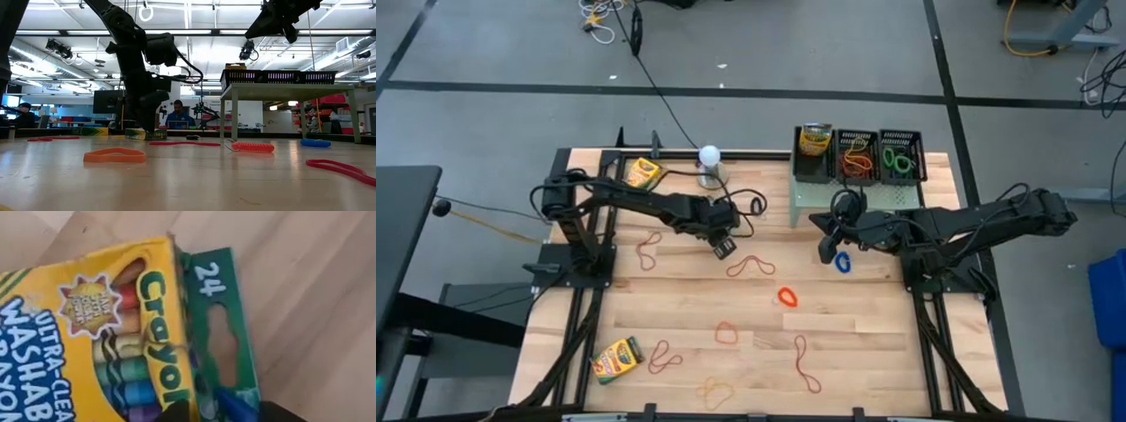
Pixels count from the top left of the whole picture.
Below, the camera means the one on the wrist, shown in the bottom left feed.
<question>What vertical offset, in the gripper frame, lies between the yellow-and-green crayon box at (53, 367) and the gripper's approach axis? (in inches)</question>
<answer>Up by 0.6 in</answer>
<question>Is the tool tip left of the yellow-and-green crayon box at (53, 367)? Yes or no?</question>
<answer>No</answer>
